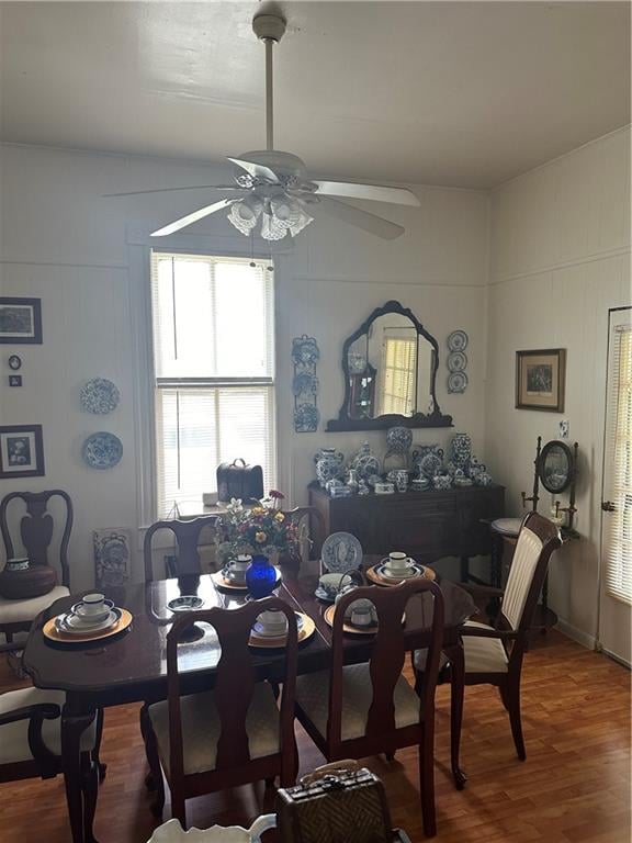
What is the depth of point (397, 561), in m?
2.746
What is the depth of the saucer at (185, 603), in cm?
251.2
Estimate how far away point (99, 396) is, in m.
3.791
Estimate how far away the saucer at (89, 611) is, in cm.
228.1
